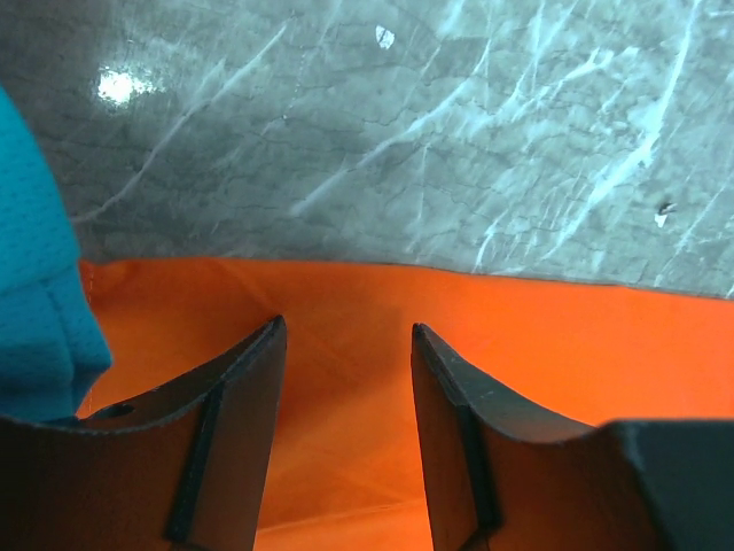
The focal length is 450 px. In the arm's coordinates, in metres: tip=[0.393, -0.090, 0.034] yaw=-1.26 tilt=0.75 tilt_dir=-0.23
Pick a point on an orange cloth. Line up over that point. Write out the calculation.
Orange cloth: pixel (600, 352)
Spot straight below the gripper: (330, 316)
Error right in the image ≈ 0.148 m
Error up in the image ≈ -0.040 m
Image right, in the arm's axes = (cos(yaw), sin(yaw)) = (cos(-1.26), sin(-1.26)) = (0.306, -0.952)
Image up, in the arm's axes = (-sin(yaw), cos(yaw)) = (0.952, 0.306)
Move = error right × image right + error up × image up = 0.148 × (0.306, -0.952) + (-0.040) × (0.952, 0.306) = (0.007, -0.153) m
New position = tip + move = (0.393, -0.090) + (0.007, -0.153) = (0.400, -0.243) m
Distance to move = √(0.007² + (-0.153)²) = 0.153 m
Lined up before the move (within 0.02 m)? 0.153 ≥ 0.02, so no
